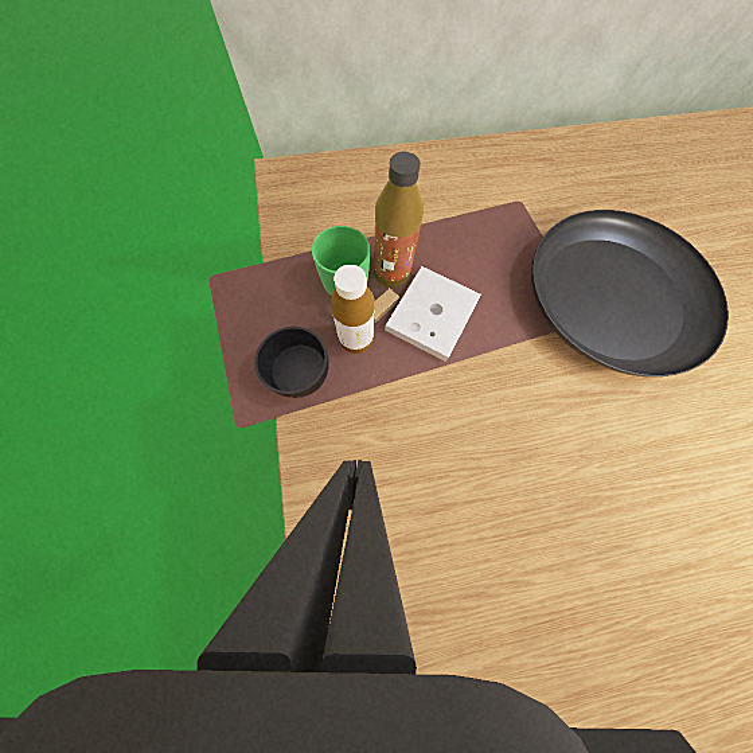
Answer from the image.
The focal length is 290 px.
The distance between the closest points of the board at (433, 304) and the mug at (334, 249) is 0.04 m.
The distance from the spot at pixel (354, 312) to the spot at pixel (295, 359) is 0.13 m.
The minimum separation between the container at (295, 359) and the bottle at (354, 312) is 0.02 m.
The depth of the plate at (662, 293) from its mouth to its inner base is 0.03 m.
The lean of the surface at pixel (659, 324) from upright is 90 deg.
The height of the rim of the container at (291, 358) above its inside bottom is 0.04 m.
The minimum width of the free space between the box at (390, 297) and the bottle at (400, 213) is 0.01 m.
